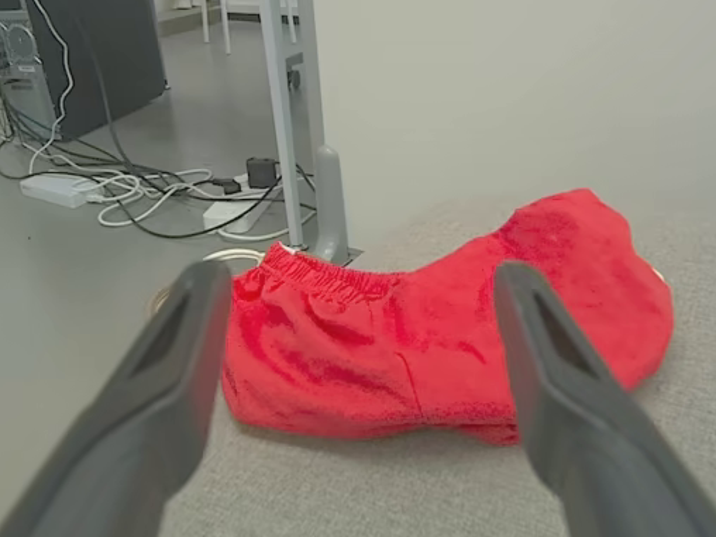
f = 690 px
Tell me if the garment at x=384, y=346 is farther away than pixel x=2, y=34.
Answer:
No
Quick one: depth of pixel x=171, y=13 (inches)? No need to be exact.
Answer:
About 129 in
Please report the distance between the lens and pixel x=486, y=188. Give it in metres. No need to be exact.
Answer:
About 0.90 m
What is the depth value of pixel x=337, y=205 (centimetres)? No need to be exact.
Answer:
About 106 cm
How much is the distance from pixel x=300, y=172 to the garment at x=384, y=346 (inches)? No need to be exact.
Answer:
About 34 in
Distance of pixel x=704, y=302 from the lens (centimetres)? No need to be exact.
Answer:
About 36 cm
